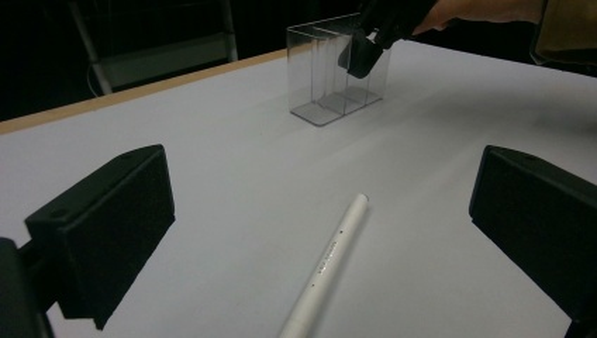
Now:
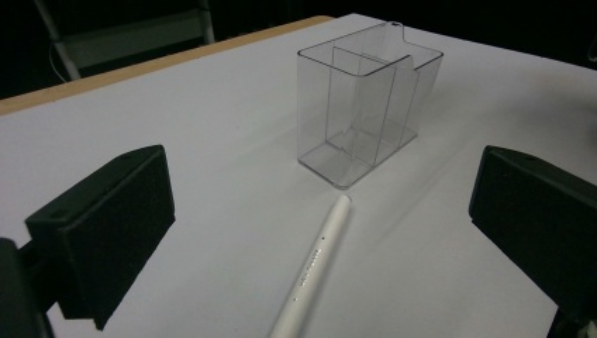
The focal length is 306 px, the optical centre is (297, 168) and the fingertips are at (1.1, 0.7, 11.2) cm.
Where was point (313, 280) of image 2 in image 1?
[330, 270]
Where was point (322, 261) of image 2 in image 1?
[339, 252]
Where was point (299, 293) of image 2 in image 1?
[317, 280]
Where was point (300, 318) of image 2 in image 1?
[317, 304]
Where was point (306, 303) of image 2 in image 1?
[323, 292]
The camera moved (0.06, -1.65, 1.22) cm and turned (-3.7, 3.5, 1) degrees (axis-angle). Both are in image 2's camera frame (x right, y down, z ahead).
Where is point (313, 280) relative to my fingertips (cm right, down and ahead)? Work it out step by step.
Same point in image 1: (330, 270)
Lens distortion: small
Without the rotation = (330, 270) rotated by (3.7, -3.5, -1) degrees = (312, 248)
Shift in y = 248 - 280 = -32 px
Pixels from centre = 248 - 168 = 80 px
Depth = (focal length * move down - pixels from centre * move ahead) / shift = (306 * (-1.65) - 80 * 1.22) / (-32) = (-504.9 - 97.6) / (-32) = -602.5 / (-32) = 18.8 cm
Right of the camera = (x - centre x) * depth / focal length = (313 - 297) * 18.8 / 306 = 1.0 cm
Down from the camera = (y - centre y) * depth / focal length = (280 - 168) * 18.8 / 306 = 6.9 cm
From the fingertips = (right, down, depth) - fingertips = (1.0, 6.9, 18.8) - (1.1, 0.7, 11.2) = (-0.1, 6.2, 7.6) cm
Is that point where the fingertips would close? no
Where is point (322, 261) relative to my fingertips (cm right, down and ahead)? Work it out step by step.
Same point in image 1: (339, 252)
Lens distortion: small
Without the rotation = (339, 252) rotated by (3.7, -3.5, -1) degrees = (321, 230)
Shift in y = 230 - 261 = -31 px
Pixels from centre = 230 - 168 = 62 px
Depth = (focal length * move down - pixels from centre * move ahead) / shift = (306 * (-1.65) - 62 * 1.22) / (-31) = (-504.9 - 75.64) / (-31) = -580.54 / (-31) = 18.7 cm
Right of the camera = (x - centre x) * depth / focal length = (322 - 297) * 18.7 / 306 = 1.5 cm
Down from the camera = (y - centre y) * depth / focal length = (261 - 168) * 18.7 / 306 = 5.7 cm
From the fingertips = (right, down, depth) - fingertips = (1.5, 5.7, 18.7) - (1.1, 0.7, 11.2) = (0.4, 5.0, 7.5) cm
Is that point where the fingertips would close? no
